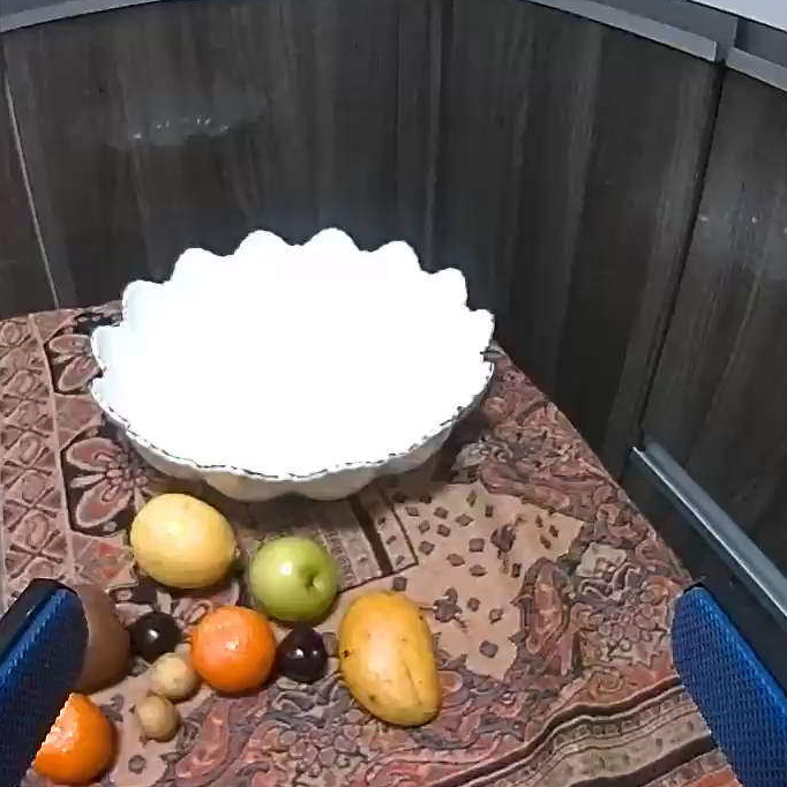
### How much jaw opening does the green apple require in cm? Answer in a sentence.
The span of the green apple from edge to edge is 5.0 centimeters.

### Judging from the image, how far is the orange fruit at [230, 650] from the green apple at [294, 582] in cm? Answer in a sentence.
A string stretched from the orange fruit at [230, 650] to the green apple at [294, 582] would measure 5.3 centimeters.

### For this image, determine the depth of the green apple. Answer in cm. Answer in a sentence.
The depth of the green apple is 37.0 centimeters.

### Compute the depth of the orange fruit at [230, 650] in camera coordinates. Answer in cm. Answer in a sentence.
Along the camera's viewing axis, the orange fruit at [230, 650] is 33.8 centimeters out.

